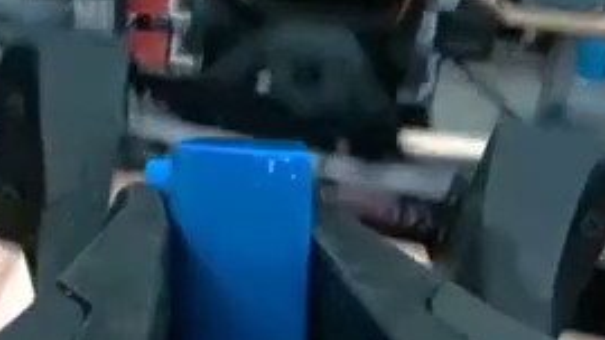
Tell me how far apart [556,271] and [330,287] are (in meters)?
0.08

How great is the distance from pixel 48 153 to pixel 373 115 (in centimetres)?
8.3

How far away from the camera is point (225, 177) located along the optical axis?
87 millimetres

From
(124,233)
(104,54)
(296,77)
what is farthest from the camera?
(296,77)

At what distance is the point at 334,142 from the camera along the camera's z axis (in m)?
0.18

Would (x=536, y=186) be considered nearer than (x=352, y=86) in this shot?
Yes

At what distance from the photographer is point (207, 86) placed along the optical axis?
0.18 m

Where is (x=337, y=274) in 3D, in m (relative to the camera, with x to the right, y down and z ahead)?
(0.003, 0.011, 0.080)

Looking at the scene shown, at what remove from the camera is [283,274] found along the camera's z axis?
0.286 ft

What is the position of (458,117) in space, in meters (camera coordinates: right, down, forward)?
(0.672, -0.244, 3.443)

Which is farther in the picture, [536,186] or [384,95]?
[384,95]

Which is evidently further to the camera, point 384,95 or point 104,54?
point 384,95

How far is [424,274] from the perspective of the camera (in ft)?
0.27

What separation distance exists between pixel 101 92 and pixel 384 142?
73mm

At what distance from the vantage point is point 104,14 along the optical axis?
2.57 m

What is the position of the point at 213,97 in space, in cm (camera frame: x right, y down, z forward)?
(-2.2, -1.8, 17.8)

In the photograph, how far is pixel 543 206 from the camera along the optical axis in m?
0.16

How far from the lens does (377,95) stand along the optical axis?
0.19 m

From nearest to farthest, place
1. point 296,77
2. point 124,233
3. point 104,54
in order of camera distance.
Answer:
1. point 124,233
2. point 104,54
3. point 296,77

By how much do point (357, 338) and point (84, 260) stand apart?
29 mm

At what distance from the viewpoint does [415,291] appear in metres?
0.08

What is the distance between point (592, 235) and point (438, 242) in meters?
0.03

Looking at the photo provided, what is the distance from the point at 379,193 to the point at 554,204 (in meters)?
0.04
